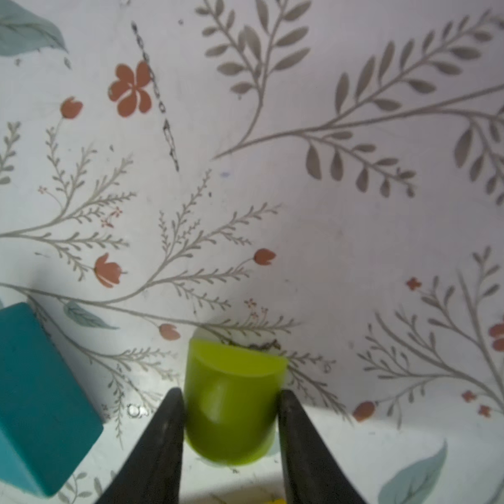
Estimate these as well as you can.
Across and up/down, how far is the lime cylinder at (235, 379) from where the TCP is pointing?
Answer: Right by 0.1 cm / up by 1.6 cm
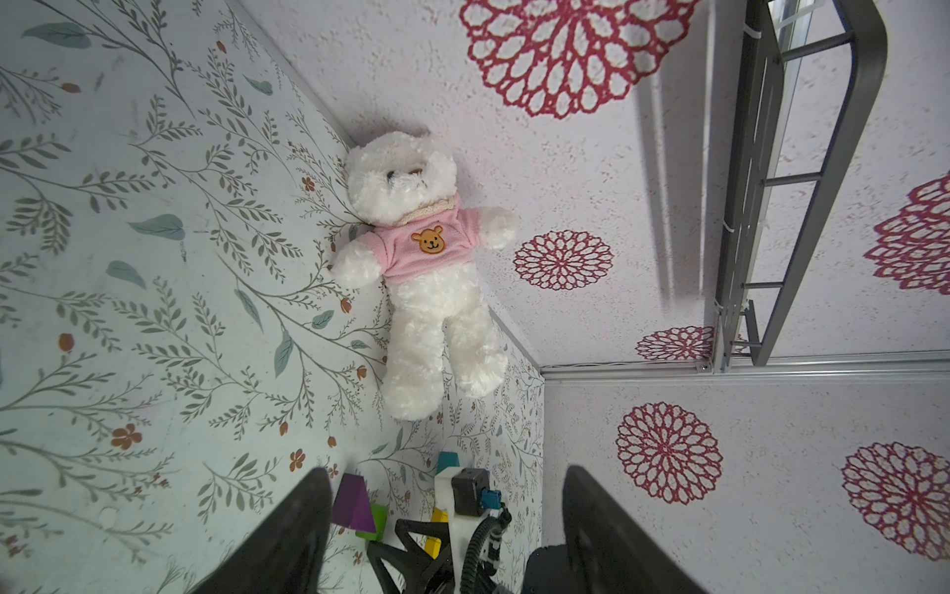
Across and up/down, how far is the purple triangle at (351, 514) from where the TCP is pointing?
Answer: Left by 9.4 cm / down by 22.5 cm
